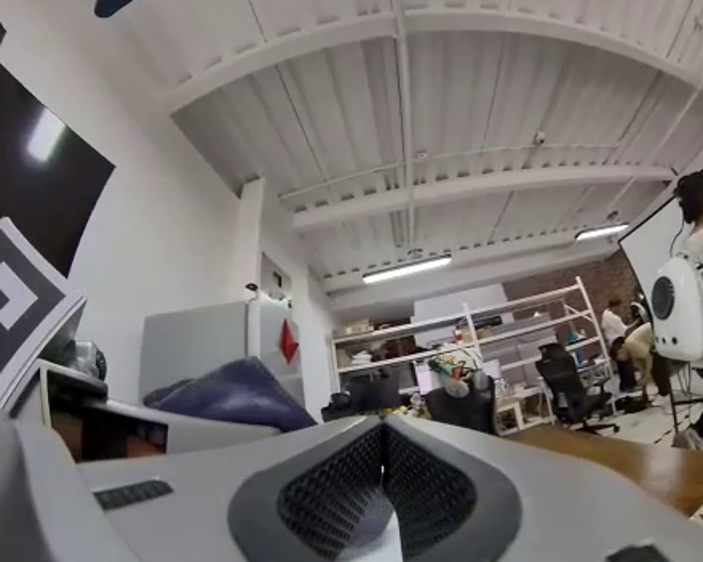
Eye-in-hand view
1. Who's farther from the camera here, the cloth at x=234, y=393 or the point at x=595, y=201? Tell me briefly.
That's the point at x=595, y=201.
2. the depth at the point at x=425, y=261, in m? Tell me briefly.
Close to 2.93m.
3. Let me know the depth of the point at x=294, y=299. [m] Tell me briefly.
Close to 2.17m.
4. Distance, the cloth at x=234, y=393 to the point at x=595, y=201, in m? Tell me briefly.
I'd say 4.70m.
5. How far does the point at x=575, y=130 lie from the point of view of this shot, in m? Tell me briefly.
Its depth is about 1.59m.
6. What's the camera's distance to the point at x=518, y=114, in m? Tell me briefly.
Estimated at 1.56m.
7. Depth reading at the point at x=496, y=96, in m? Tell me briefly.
It's roughly 1.45m from the lens.
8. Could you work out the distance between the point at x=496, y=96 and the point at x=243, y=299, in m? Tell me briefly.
Straight line: 2.44m.
